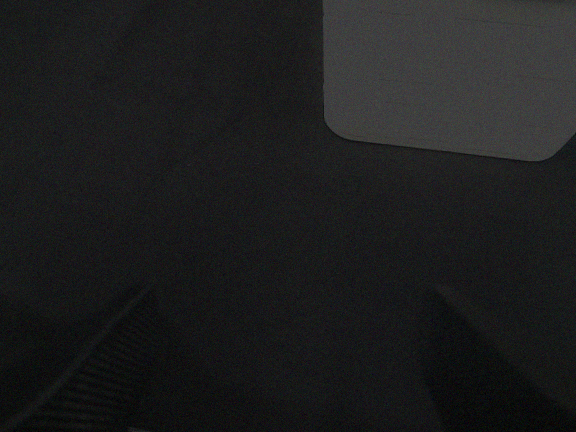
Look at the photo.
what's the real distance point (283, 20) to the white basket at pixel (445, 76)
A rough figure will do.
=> 257 millimetres
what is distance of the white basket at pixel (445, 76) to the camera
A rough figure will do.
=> 333 millimetres
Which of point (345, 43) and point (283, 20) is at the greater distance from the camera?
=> point (283, 20)
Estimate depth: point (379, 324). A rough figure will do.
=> 329 millimetres
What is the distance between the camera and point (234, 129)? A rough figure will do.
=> 434 millimetres
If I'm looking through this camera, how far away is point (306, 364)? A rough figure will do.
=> 314 millimetres
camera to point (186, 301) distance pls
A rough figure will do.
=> 340 millimetres
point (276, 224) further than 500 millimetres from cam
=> nope
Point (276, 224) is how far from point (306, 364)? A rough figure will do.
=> 114 millimetres
